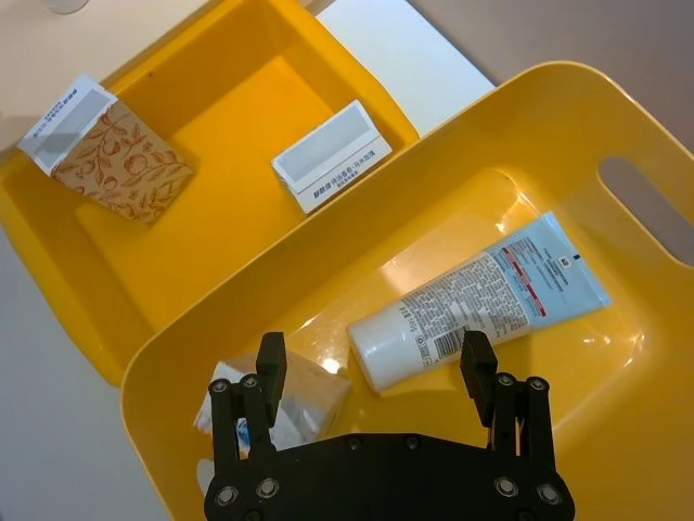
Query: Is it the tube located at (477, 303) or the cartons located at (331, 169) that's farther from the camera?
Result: The tube.
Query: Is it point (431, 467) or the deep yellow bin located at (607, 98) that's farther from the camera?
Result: The deep yellow bin located at (607, 98).
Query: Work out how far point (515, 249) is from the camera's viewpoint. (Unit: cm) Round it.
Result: ~29 centimeters.
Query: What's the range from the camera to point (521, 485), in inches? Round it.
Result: ~4 inches.
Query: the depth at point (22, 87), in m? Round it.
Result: ~0.39 meters.
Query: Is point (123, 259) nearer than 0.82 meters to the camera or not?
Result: Yes.
